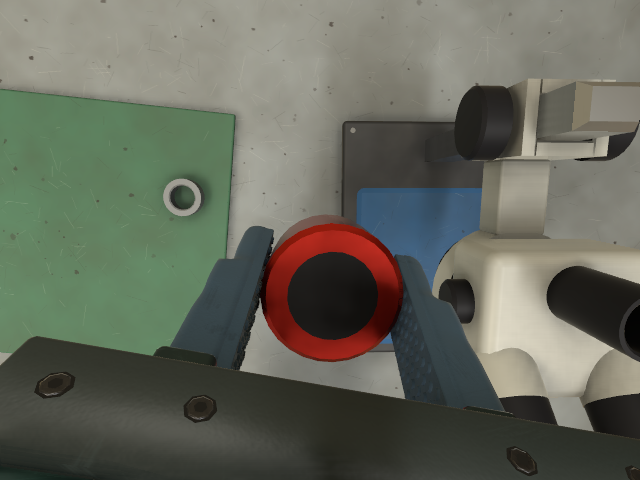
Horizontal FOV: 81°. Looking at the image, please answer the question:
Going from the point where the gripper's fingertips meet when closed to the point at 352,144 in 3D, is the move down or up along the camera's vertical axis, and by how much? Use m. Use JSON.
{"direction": "up", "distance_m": 0.107}

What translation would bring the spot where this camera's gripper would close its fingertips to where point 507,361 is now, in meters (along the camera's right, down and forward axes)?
(0.093, 0.054, 0.043)

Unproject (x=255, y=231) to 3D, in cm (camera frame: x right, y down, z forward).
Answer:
(-2.4, -0.3, 13.9)

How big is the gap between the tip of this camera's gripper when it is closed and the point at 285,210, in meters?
0.264

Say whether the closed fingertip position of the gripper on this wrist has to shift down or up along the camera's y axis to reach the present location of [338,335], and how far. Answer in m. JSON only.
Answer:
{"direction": "down", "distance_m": 0.023}

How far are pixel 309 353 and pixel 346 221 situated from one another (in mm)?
48

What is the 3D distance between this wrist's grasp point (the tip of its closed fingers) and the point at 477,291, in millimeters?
100

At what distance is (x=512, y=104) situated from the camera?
0.201 meters

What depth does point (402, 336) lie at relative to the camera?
0.122 metres

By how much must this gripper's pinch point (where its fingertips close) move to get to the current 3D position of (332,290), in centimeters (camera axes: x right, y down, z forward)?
(0.0, 0.7, -2.9)

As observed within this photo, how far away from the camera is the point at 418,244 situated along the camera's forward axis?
40.1 cm

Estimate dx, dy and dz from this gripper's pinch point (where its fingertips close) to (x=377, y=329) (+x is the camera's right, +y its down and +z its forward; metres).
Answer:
(0.015, 0.021, -0.026)

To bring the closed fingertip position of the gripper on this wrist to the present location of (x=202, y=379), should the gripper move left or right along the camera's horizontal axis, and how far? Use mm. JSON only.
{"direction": "left", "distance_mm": 23}

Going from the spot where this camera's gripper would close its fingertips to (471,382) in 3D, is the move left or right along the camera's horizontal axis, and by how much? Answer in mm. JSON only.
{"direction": "right", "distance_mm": 33}

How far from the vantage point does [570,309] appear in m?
0.178

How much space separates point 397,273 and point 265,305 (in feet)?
0.147

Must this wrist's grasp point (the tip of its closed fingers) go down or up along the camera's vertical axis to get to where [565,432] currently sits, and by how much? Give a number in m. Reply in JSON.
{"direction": "down", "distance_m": 0.025}

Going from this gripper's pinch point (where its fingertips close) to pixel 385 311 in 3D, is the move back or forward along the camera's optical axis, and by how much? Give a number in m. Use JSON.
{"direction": "back", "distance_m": 0.027}

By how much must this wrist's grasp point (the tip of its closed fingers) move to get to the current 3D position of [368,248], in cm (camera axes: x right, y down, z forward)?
(1.2, -0.6, -3.0)

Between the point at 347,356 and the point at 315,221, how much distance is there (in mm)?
48
